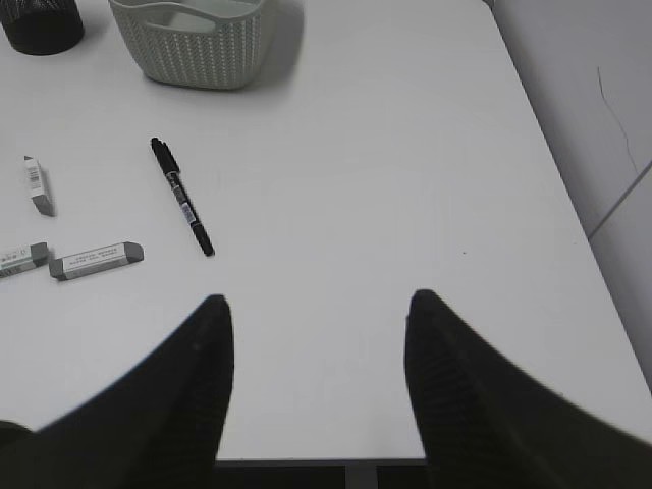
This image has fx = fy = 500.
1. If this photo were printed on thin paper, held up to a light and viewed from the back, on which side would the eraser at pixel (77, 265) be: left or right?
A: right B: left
A
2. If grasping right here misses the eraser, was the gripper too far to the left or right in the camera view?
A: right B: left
A
